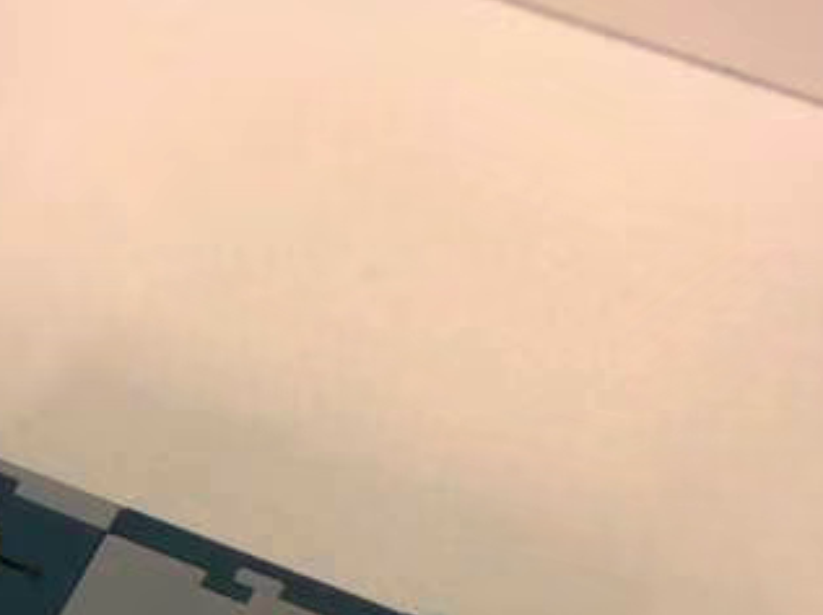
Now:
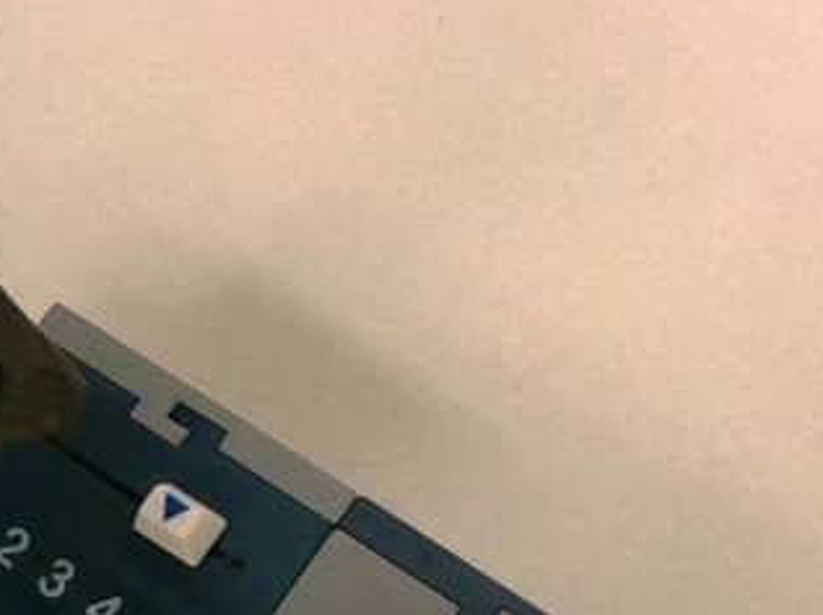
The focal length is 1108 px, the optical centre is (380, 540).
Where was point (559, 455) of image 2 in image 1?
[319, 483]
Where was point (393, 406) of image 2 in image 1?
[182, 470]
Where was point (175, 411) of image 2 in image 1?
out of view
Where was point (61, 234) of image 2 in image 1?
out of view
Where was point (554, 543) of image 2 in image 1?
[323, 550]
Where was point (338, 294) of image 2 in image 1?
[129, 395]
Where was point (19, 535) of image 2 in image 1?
out of view
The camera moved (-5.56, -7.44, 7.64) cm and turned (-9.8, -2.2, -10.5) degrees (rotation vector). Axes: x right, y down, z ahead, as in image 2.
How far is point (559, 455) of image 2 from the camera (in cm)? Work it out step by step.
Same point in image 1: (319, 483)
Lens distortion: small
Without the rotation = (319, 483) rotated by (9.8, 2.2, 10.5) degrees = (390, 284)
Shift in y = 284 - 455 = -171 px
Pixels from centre = 284 - 540 = -256 px
Depth = (focal length × move down - pixels from centre × move ahead) / shift = (1108 × (-7.44) - (-256) × 7.64) / (-171) = (-8243.52 - (-1955.84)) / (-171) = -6287.68 / (-171) = 36.8 cm
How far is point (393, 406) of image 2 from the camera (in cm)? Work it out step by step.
Same point in image 1: (182, 470)
Lens distortion: small
Without the rotation = (182, 470) rotated by (9.8, 2.2, 10.5) degrees = (254, 245)
Shift in y = 245 - 406 = -161 px
Pixels from centre = 245 - 540 = -295 px
Depth = (focal length × move down - pixels from centre × move ahead) / shift = (1108 × (-7.44) - (-295) × 7.64) / (-161) = (-8243.52 - (-2253.8)) / (-161) = -5989.72 / (-161) = 37.2 cm
